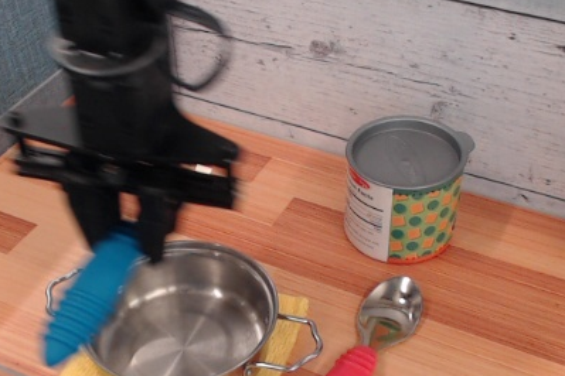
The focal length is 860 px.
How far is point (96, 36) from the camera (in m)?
0.310
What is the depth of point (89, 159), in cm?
37.0
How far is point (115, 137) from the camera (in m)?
0.345
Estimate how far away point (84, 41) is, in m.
0.314
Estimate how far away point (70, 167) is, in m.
0.365
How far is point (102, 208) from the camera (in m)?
0.386
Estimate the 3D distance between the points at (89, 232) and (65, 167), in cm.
3.5
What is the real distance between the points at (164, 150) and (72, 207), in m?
0.054
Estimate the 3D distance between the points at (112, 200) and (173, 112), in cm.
5.6
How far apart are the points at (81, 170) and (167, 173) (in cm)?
3.7
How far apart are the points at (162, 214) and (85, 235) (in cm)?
4.4
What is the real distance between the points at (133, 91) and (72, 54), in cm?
2.6
